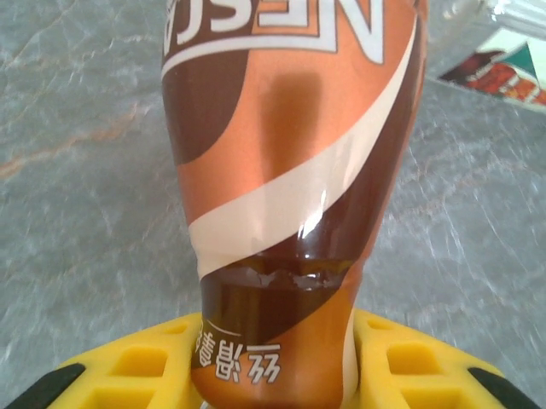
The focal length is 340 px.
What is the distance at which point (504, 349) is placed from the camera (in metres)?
0.170

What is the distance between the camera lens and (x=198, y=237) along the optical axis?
64 millimetres

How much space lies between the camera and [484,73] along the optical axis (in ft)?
0.499

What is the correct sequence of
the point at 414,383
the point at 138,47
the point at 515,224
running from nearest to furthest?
the point at 414,383 → the point at 138,47 → the point at 515,224

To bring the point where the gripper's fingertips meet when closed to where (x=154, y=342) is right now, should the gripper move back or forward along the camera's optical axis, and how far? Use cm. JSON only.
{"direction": "back", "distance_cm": 2.2}

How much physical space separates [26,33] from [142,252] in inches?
4.58

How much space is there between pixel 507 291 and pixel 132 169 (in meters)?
0.200

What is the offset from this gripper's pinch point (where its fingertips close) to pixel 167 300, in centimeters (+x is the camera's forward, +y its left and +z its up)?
(5.2, 4.5, -0.7)

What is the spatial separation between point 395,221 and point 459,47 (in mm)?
84

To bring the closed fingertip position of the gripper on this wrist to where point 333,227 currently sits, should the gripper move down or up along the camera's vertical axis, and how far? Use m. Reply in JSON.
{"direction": "up", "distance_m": 0.031}

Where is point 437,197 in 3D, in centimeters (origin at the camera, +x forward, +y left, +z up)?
(17.9, -9.0, 0.4)

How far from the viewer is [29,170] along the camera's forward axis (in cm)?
14.5

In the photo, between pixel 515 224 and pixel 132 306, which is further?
pixel 515 224

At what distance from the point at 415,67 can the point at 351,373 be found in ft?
0.196

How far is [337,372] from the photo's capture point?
63 mm

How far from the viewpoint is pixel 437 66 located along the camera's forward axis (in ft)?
0.519

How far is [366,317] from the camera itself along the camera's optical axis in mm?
83

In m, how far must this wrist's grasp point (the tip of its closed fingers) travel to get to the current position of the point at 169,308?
0.069

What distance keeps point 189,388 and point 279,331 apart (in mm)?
20

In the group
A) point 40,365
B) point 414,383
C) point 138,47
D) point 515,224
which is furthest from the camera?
point 515,224

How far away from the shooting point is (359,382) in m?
0.062

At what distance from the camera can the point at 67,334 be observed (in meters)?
0.136

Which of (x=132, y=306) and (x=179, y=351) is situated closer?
(x=179, y=351)

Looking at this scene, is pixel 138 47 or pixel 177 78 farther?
pixel 138 47

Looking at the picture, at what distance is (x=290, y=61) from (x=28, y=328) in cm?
14.8

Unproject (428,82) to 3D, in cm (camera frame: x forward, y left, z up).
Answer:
(19.1, -9.2, 7.1)

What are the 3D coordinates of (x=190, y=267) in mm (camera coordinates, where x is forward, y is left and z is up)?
(150, 35, -28)
